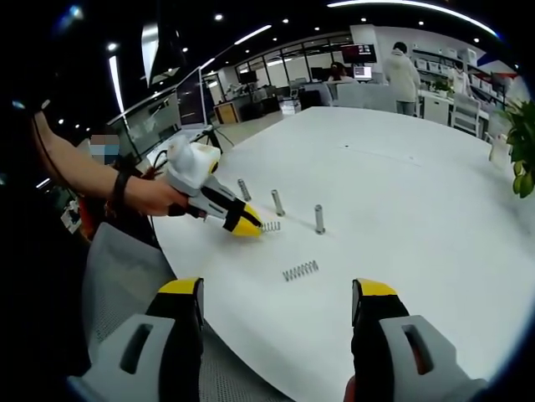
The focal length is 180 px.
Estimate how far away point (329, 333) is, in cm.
17.0
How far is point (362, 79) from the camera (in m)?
2.269
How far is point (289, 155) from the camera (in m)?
0.555
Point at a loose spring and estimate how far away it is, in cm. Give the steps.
Pixel: (300, 271)
Opposite edges: (284, 277), (317, 264)
Apparent span = √((317 − 284)² + (277 − 264)²) = 35 px
True span ≈ 5.3 cm
Distance from the camera = focal length × true span ÷ apparent span = 180 × 5.3 ÷ 35 = 27.3 cm
